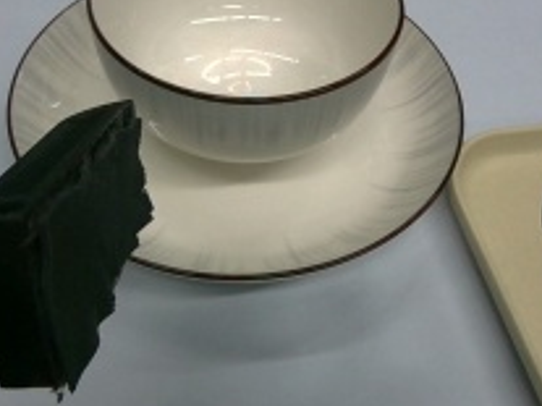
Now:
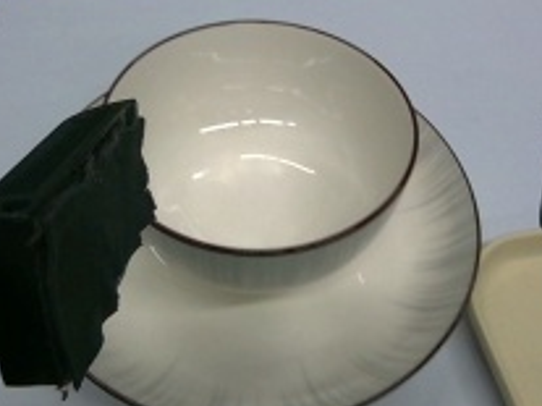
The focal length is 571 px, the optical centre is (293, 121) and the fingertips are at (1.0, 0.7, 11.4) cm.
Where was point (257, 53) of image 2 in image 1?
out of view
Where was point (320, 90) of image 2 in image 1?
out of view
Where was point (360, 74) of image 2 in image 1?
out of view
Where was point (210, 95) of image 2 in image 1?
out of view
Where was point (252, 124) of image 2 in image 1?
[241, 18]
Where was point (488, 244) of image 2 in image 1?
[471, 137]
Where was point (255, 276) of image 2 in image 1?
[240, 128]
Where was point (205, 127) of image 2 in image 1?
[195, 19]
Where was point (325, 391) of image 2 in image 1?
[303, 252]
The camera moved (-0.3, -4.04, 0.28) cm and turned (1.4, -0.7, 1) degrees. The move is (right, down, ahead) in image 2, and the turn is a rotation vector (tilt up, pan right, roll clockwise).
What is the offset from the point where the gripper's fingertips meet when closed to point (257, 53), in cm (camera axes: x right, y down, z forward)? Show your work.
In image 1: out of view, so can't triangulate
Depth ≈ 24.9 cm
Right of the camera = (x - centre x) · depth / focal length = (257 - 293) · 24.9 / 571 = -1.6 cm
Down from the camera = (y - centre y) · depth / focal length = (53 - 121) · 24.9 / 571 = -3.0 cm
Offset = (right, down, depth) - fingertips = (-1.6, -3.0, 24.9) - (1.0, 0.7, 11.4) = (-2.6, -3.7, 13.5) cm
Between the fingers? no
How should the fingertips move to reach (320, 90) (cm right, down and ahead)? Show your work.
In image 1: out of view, so can't triangulate
Depth ≈ 25.1 cm
Right of the camera = (x - centre x) · depth / focal length = (320 - 293) · 25.1 / 571 = 1.2 cm
Down from the camera = (y - centre y) · depth / focal length = (90 - 121) · 25.1 / 571 = -1.4 cm
Offset = (right, down, depth) - fingertips = (1.2, -1.4, 25.1) - (1.0, 0.7, 11.4) = (0.2, -2.1, 13.7) cm
Between the fingers? no
